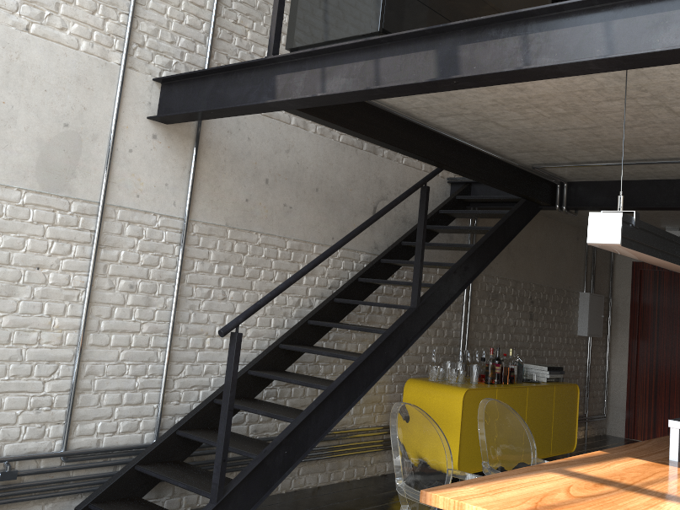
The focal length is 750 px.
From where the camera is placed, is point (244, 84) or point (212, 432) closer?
point (244, 84)

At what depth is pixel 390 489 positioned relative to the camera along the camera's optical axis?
5.71 meters

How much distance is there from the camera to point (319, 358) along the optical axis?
217 inches

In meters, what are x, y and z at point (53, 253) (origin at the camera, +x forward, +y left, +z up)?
(3.90, 1.49, 0.01)

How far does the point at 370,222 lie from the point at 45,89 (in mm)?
1923

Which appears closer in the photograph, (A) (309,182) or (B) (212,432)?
(B) (212,432)

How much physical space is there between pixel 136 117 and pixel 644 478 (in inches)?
124

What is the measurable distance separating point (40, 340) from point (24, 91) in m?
1.27

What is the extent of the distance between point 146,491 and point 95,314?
986 mm

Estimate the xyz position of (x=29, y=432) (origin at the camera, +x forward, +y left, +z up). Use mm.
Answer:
(3867, 1559, -883)

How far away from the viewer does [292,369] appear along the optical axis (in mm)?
5306

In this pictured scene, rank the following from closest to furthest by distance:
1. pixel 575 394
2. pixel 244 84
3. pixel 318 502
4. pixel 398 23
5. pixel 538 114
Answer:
pixel 398 23 < pixel 244 84 < pixel 538 114 < pixel 318 502 < pixel 575 394

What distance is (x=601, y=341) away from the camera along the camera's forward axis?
31.4 ft

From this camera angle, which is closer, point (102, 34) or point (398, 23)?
point (398, 23)

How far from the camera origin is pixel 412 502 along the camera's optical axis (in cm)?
302

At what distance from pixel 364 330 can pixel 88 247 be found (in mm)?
1743

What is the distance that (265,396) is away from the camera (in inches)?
201

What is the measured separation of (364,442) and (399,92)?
11.3 ft

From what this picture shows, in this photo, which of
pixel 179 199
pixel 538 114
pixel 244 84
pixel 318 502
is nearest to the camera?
pixel 244 84

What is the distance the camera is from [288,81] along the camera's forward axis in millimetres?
3633

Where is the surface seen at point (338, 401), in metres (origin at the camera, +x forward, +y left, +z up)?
(4.27, 0.01, -0.81)

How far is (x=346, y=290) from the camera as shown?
537 centimetres

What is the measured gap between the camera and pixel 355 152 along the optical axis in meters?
5.72
